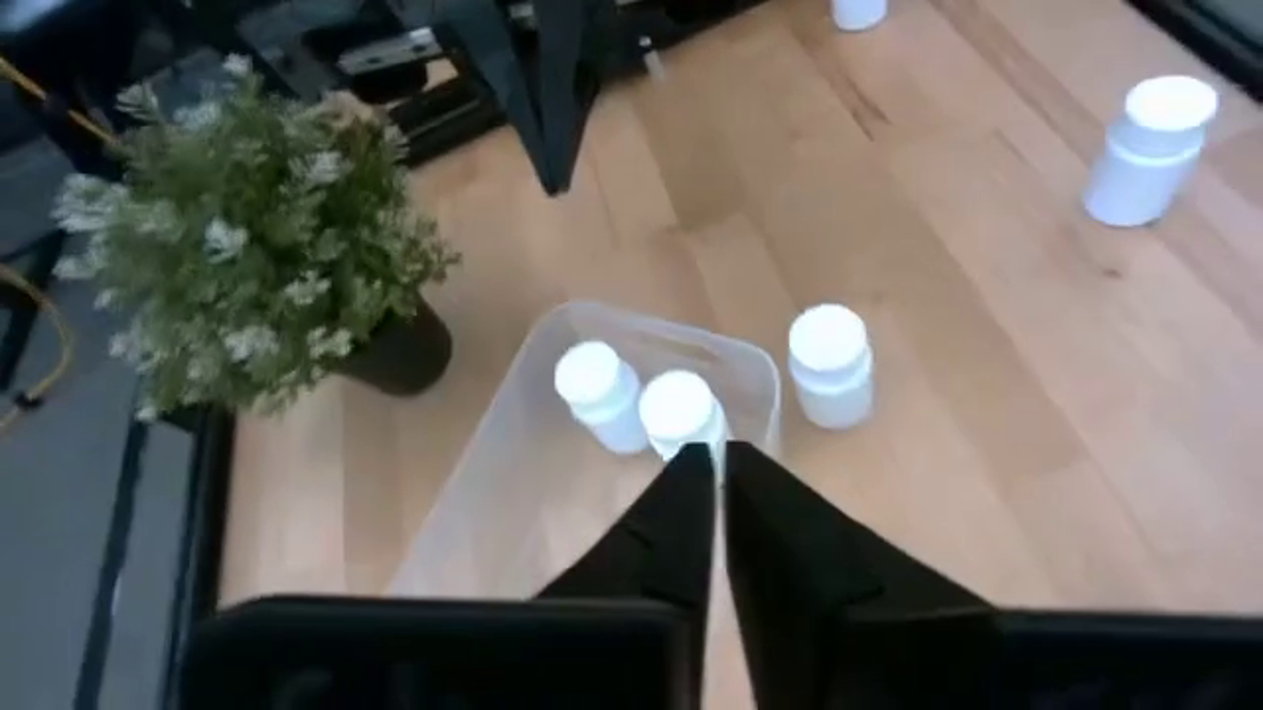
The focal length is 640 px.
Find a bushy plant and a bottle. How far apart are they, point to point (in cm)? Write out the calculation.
Bushy plant: pixel (265, 247), depth ≈ 30.3 cm
Bottle: pixel (1155, 141), depth ≈ 30.4 cm
Difference in the image plane ≈ 43.0 cm
Depth difference = 30.4 − 30.3 = 0.1 cm
Distance = √(difference in the image plane² + depth difference²) = √(43.0² + 0.1²) = 43.0 cm
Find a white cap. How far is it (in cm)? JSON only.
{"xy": [1173, 101], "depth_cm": 30.0}
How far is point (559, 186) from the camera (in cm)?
25.5
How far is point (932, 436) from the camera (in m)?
0.331
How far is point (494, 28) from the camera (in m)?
0.250
